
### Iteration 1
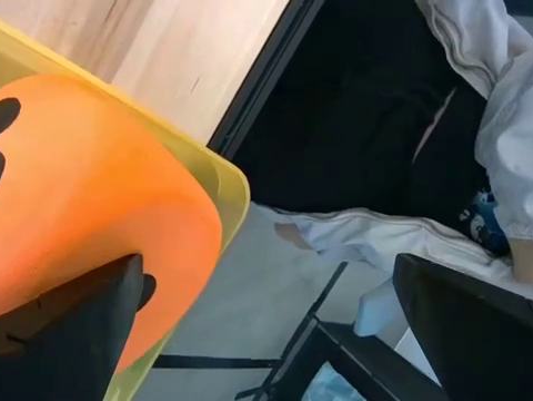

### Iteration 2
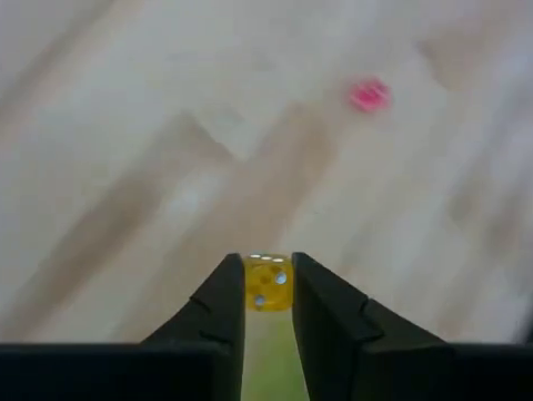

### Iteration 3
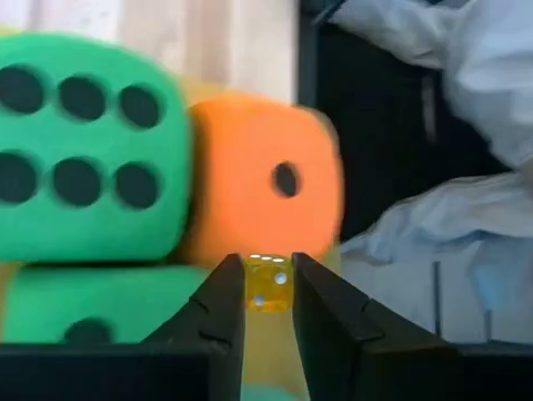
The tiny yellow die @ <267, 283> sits 0.099 meters from the camera.
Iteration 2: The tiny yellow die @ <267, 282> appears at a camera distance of 0.099 meters.
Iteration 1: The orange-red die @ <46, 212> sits 0.078 meters from the camera.
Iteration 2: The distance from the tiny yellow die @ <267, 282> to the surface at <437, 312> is 0.211 meters.
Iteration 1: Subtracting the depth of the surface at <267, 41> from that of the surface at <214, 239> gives -0.073 meters.
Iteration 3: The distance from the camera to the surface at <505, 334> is 1.962 meters.
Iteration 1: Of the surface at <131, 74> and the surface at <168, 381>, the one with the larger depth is the surface at <168, 381>.
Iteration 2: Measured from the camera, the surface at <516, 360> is 0.037 meters away.
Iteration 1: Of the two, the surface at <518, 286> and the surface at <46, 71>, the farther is the surface at <518, 286>.
